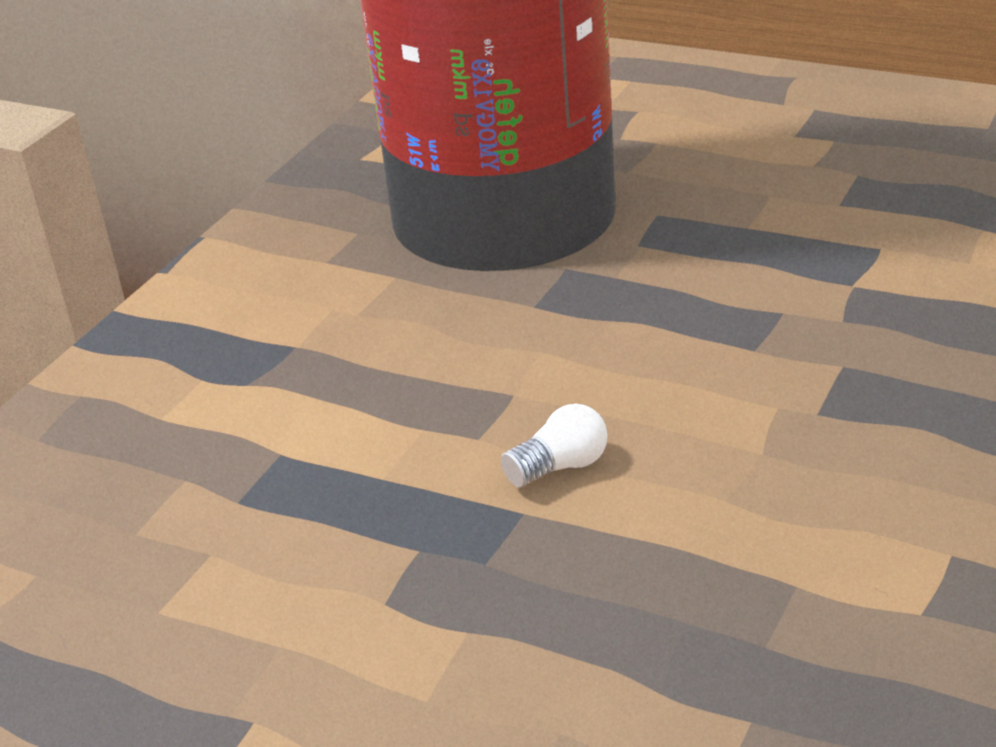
Checking the surface at (280,318) against the bulb at (557,445), the farther from the camera turns out to be the surface at (280,318).
The surface at (548,429) lies at roughly 477 mm from the camera.
The distance from the bulb at (557,445) to the surface at (755,636) is 87 mm.
Depth-wise, of the surface at (755,636) and the surface at (373,177), the nearer is the surface at (755,636).
The z-distance from the camera to the surface at (507,49) is 533 mm.
